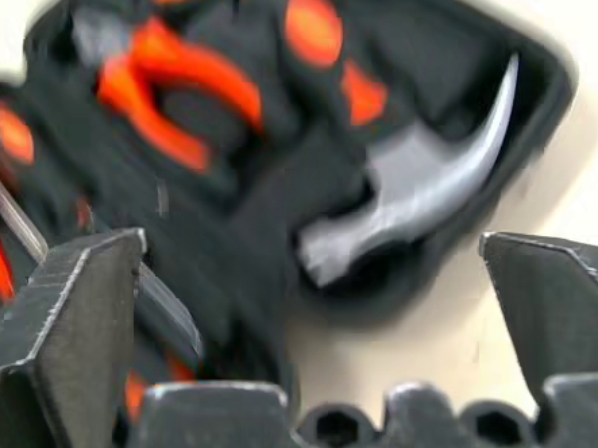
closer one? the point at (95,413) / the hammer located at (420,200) the point at (95,413)
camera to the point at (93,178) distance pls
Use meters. approx. 0.223 m
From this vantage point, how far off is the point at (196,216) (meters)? approx. 0.198 m
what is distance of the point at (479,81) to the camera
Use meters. approx. 0.208 m
